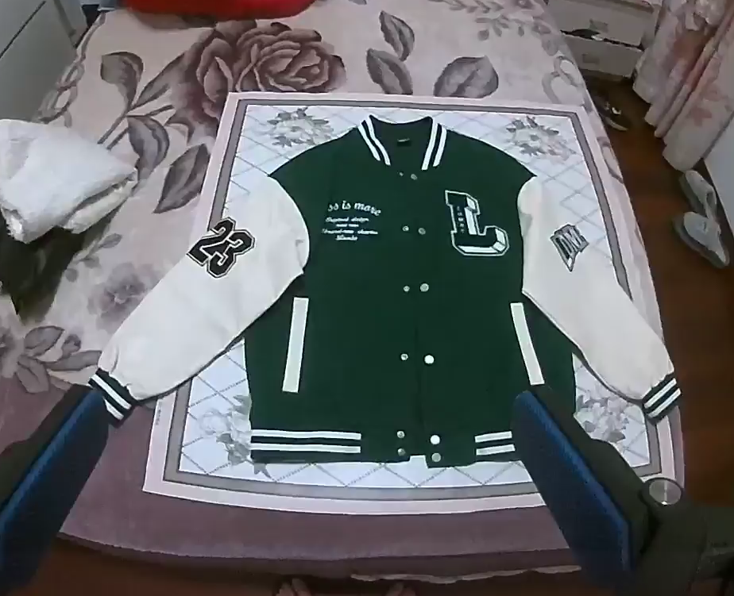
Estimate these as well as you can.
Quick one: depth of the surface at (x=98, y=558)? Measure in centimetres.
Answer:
102.4
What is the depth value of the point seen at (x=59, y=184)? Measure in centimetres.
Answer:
79.9
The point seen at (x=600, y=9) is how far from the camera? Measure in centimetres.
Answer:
168.3
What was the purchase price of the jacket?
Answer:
The photo cannot show that.
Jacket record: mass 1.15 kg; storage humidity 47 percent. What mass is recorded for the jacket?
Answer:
1.15 kg
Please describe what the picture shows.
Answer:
A green varsity jacket with cream sleeves is laid out on a floral-patterned mat on a bed, with two gripper jaws visible at the lower edges.
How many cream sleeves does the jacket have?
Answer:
Two sleeves.
